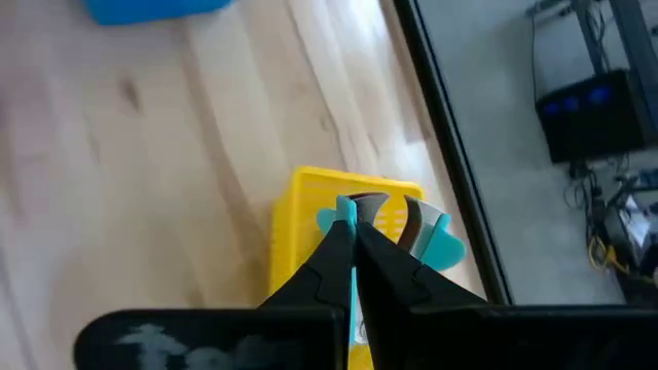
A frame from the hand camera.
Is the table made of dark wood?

No, it's light wood.

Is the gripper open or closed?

The gripper looks closed, with its fingertips together.

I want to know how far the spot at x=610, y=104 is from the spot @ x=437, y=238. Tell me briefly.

About 1839 millimeters.

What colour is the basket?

Yellow.

